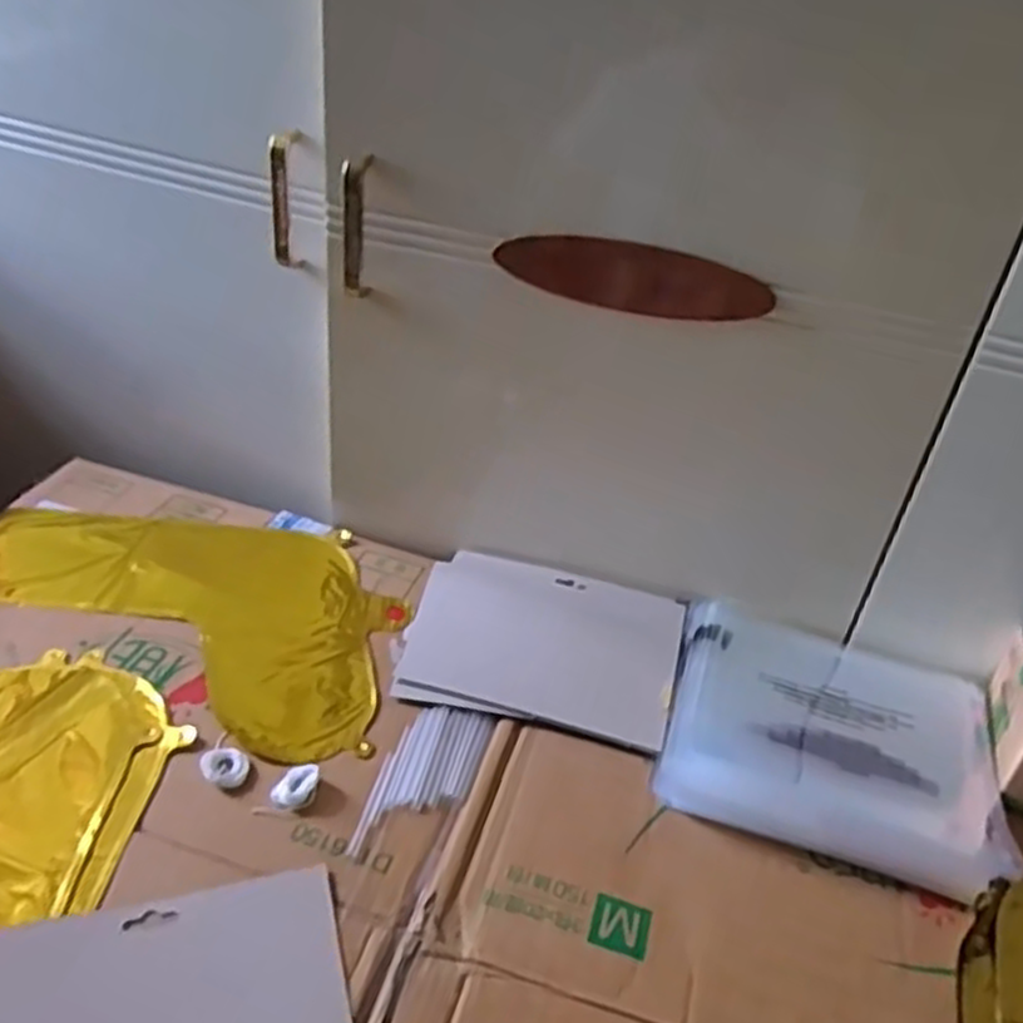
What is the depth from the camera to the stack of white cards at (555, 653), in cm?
71.4
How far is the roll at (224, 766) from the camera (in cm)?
58.1
